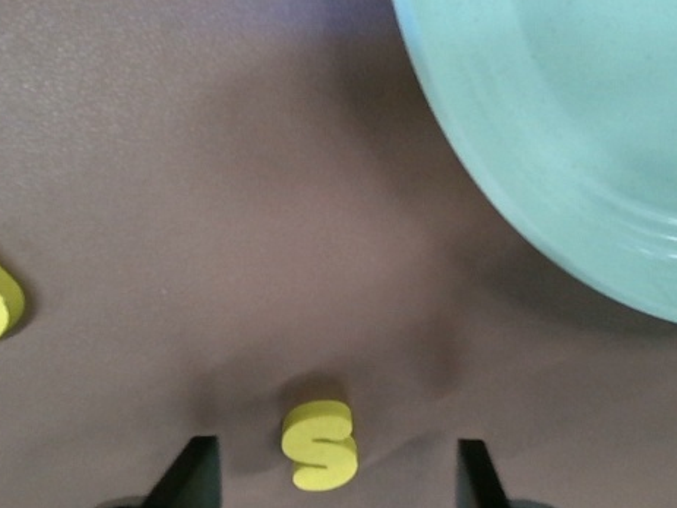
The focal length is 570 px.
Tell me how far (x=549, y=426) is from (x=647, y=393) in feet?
0.10

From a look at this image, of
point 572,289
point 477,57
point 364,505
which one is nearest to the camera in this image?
point 477,57

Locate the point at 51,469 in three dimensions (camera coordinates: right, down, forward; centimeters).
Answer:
(-8.0, 6.0, 16.3)

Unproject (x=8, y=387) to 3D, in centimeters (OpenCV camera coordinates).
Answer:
(-8.7, 3.5, 15.5)

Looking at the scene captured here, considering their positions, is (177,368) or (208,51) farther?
(177,368)

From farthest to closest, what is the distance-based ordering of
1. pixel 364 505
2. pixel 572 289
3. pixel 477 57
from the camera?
pixel 364 505 → pixel 572 289 → pixel 477 57

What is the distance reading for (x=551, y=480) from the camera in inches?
6.67

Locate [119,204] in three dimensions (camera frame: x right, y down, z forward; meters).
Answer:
(-0.053, -0.012, 0.141)

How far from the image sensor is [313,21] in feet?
0.42

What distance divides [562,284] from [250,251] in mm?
83

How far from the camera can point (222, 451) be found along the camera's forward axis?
0.16 meters

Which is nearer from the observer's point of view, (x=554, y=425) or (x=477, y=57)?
(x=477, y=57)

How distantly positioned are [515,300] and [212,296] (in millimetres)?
80

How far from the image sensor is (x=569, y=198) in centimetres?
13.2

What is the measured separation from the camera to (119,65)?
0.13 m

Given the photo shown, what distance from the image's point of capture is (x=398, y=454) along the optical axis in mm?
165

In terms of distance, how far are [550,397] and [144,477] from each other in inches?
4.70

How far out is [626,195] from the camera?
0.14 m

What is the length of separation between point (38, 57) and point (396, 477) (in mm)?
144

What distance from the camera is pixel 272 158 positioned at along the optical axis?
13.9 centimetres

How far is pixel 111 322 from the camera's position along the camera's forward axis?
0.15 metres

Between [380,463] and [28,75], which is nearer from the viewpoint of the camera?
[28,75]

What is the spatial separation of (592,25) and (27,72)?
0.13 meters
